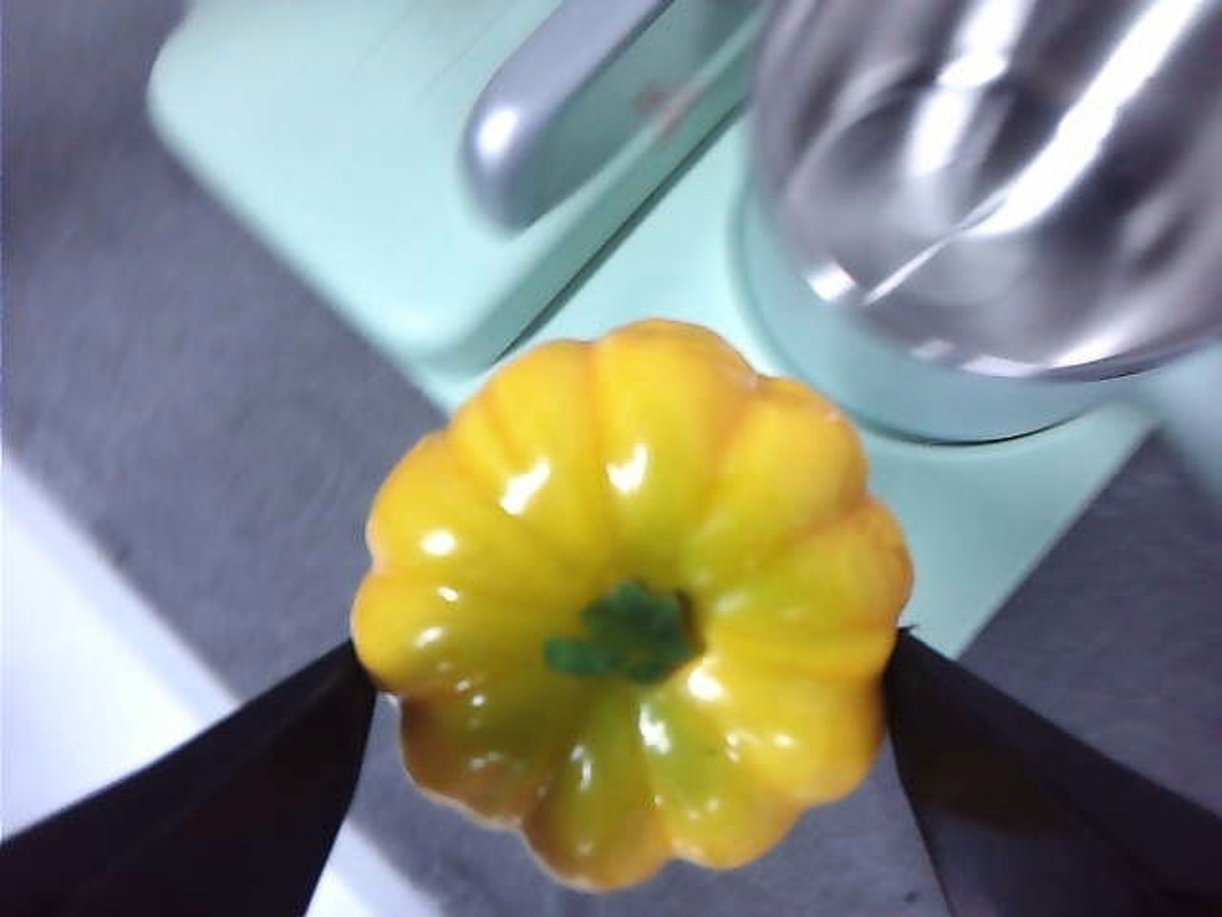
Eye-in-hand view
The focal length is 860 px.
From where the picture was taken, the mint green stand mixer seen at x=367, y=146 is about thirty centimetres away.
